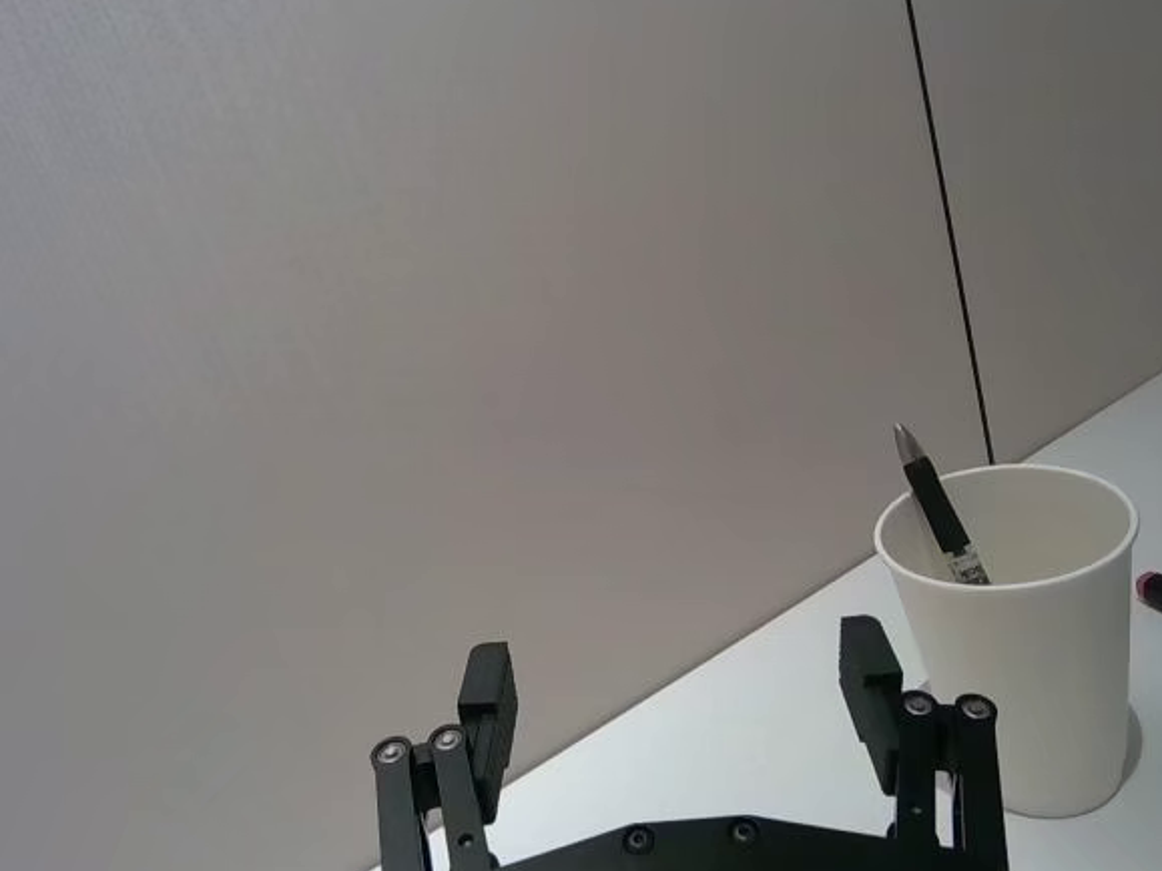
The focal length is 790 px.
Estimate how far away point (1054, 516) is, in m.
0.316
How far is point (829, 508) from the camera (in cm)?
48.1
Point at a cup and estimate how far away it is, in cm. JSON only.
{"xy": [1032, 641], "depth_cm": 26.6}
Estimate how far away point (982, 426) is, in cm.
53.8
